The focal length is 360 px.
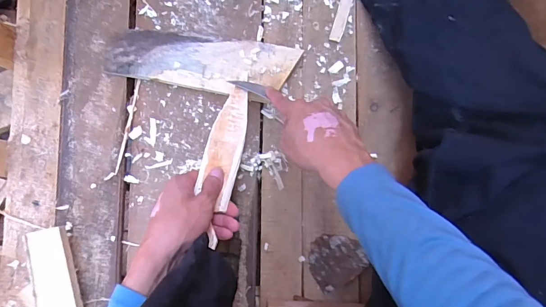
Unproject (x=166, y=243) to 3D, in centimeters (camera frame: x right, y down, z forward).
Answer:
(-10.6, 9.0, 36.0)

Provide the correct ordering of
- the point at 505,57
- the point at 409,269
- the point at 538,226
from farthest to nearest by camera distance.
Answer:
the point at 505,57
the point at 538,226
the point at 409,269

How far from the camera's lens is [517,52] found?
0.421 meters

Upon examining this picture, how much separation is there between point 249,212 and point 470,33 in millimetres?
381

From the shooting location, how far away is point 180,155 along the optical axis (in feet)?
1.769

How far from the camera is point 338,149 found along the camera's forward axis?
36.8cm

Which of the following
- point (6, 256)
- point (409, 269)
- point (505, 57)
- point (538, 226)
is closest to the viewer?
point (409, 269)

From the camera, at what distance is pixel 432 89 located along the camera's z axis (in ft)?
1.514

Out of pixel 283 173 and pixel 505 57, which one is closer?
pixel 505 57

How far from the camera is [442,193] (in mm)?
415

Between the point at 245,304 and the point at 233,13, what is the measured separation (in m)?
0.443

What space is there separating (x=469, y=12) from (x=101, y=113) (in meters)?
0.529

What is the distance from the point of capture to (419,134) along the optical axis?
1.635 ft

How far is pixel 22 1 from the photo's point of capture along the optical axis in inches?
21.35

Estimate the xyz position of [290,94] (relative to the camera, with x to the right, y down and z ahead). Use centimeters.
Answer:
(2.7, -9.1, 56.0)

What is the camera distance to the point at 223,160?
0.467 meters

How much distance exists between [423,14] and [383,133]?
6.99 inches

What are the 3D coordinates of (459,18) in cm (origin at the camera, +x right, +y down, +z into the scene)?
(24.3, -17.6, 46.9)

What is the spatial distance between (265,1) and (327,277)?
17.13 inches

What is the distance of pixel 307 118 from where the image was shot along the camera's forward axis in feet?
1.304

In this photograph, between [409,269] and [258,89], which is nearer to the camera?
[409,269]

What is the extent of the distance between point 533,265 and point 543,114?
15.3cm

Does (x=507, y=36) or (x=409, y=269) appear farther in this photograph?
(x=507, y=36)
